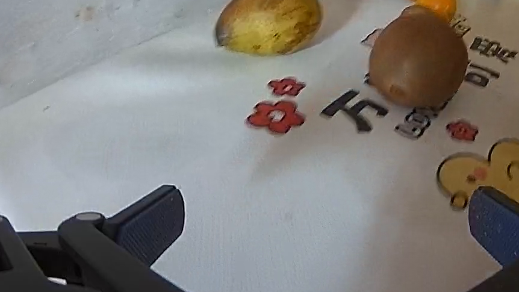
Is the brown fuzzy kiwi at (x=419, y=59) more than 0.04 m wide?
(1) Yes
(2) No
(1)
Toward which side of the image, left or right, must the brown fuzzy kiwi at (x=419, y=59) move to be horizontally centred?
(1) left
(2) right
(1)
